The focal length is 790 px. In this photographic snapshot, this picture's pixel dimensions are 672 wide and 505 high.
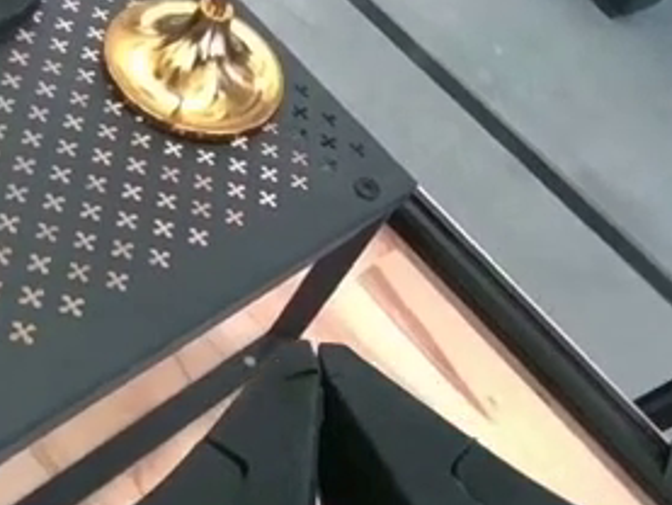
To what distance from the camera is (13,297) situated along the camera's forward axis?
19.7 centimetres

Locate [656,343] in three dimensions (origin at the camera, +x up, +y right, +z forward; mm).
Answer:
(-202, 702, 1845)

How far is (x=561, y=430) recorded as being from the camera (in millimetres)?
442

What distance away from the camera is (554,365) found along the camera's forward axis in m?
0.455

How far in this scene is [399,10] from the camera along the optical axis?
219.9 centimetres

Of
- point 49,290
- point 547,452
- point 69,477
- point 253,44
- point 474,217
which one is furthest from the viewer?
point 474,217

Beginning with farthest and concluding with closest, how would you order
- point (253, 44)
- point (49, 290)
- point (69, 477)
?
point (69, 477)
point (253, 44)
point (49, 290)

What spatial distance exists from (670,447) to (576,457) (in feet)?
0.174

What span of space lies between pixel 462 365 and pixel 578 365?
70 mm

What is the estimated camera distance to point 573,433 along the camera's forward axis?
0.446 metres

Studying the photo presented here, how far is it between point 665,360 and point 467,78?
855 mm

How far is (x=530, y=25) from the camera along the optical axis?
8.022 feet

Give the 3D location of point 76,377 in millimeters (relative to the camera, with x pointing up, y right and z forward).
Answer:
(-32, -66, 193)

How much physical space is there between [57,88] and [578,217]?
1879mm

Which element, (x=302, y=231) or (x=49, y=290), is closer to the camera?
(x=49, y=290)

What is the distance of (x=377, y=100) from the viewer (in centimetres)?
193.4

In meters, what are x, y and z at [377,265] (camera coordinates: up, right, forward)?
(-0.008, 0.022, 0.455)

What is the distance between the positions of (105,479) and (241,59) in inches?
6.99

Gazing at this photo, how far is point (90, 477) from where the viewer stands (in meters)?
0.313

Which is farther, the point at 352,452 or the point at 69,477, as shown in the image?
the point at 69,477

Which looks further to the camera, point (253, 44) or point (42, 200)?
point (253, 44)

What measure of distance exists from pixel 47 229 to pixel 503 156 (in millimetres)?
1882

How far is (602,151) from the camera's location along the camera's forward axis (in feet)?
7.247
